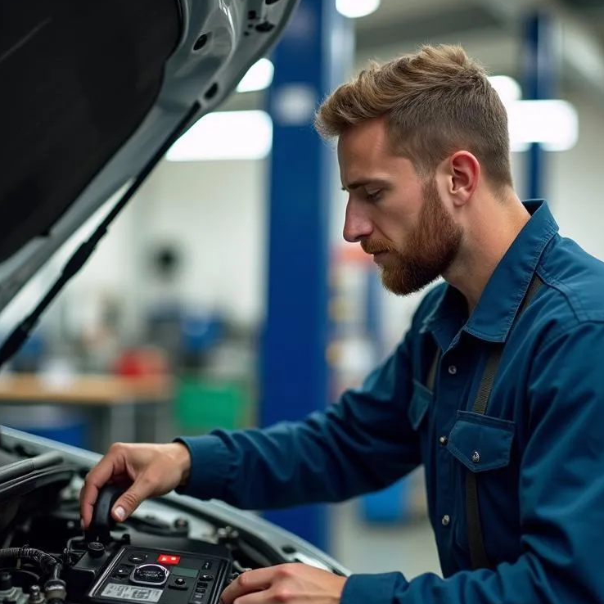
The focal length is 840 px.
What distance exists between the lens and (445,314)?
56.1 inches

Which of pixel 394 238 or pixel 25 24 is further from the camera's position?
pixel 394 238

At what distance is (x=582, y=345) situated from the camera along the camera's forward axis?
3.49 ft

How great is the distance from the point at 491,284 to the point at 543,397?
0.81ft

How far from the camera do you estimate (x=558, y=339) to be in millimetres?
1093

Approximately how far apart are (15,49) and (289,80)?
6.48ft

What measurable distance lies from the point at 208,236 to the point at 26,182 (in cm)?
1190

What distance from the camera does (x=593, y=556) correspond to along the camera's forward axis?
962 mm

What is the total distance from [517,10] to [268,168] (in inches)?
191

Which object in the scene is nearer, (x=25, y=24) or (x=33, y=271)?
(x=25, y=24)

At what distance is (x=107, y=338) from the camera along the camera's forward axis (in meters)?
9.13

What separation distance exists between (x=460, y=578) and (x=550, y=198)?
1040cm

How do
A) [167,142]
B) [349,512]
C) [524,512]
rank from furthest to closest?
1. [349,512]
2. [167,142]
3. [524,512]

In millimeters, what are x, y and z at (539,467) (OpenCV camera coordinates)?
(294, 205, 1034)

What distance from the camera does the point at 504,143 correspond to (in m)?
1.33

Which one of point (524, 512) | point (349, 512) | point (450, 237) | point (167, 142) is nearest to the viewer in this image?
point (524, 512)

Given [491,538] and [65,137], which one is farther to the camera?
[65,137]

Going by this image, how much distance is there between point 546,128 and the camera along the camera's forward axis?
6729mm

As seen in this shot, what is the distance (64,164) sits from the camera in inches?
59.2

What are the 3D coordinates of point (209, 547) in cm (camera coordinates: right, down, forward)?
(-16, 42, 141)

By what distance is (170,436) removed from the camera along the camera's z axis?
7.34m

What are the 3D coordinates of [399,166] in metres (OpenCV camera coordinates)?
(0.15, -0.20, 1.26)

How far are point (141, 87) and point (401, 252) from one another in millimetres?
536
